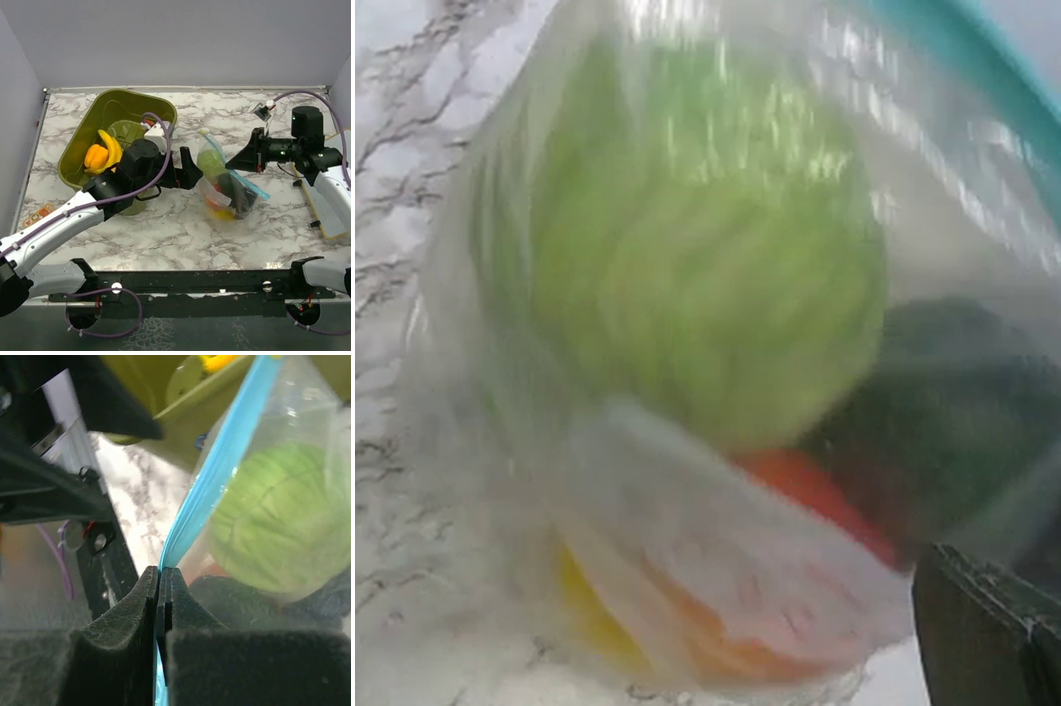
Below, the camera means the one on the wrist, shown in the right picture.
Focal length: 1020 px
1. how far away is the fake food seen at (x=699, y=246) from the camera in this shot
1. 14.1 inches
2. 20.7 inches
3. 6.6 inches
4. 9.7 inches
3
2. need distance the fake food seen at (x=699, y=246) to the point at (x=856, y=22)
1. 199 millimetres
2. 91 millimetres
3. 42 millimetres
3
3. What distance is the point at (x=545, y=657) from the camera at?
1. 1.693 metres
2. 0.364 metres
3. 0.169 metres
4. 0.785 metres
2
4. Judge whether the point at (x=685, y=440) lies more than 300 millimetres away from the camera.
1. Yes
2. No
2
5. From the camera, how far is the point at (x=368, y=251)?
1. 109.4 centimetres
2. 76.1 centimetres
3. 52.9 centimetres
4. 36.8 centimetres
4
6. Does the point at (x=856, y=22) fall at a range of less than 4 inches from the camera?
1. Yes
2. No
2
